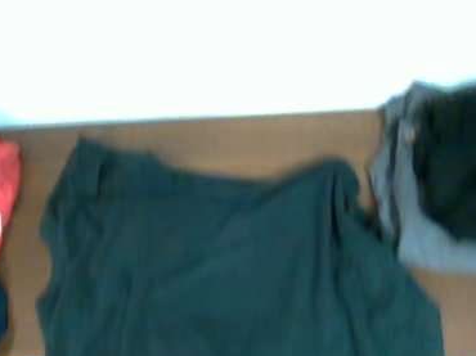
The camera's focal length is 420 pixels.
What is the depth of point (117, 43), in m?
0.595
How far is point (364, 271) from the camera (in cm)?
55.0
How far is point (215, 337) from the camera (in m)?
0.569
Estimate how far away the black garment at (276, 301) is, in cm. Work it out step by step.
True span ≈ 56.3 cm
Edges: (39, 301), (429, 301)
Span in pixels = 429 - 39 = 390 px
Distance from the camera = focal length × true span / span in pixels = 420 × 56.3 / 390 = 60.6 cm
